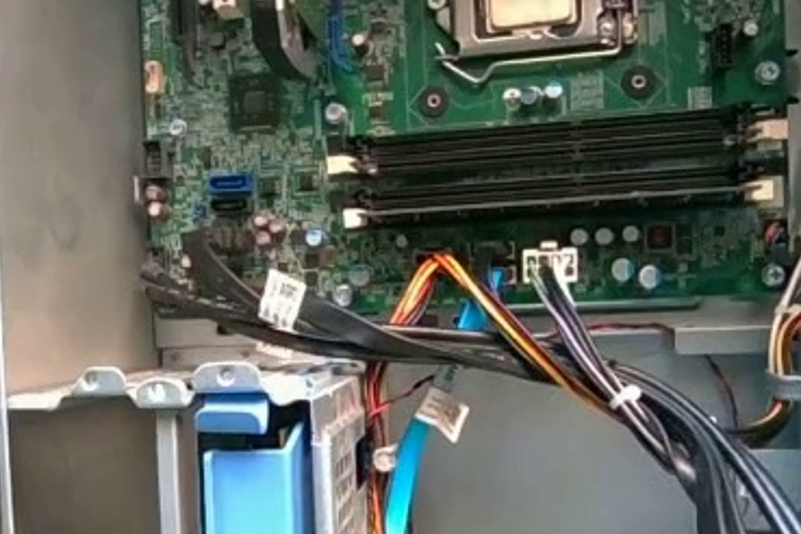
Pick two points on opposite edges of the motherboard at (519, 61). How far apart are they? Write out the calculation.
Actual size ≈ 24.4 cm
Edges: (144, 61), (784, 61)
Apparent size = 784 − 144 = 640 px
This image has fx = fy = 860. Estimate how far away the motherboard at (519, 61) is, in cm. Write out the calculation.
Distance from the camera = focal length × actual size / apparent size = 860 × 24.4 / 640 = 32.8 cm
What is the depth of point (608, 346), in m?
0.332
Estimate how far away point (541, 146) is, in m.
0.316
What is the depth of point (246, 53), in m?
0.349
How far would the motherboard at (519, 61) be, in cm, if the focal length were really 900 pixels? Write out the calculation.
Distance from the camera = focal length × actual size / apparent size = 900 × 24.4 / 640 = 34.3 cm
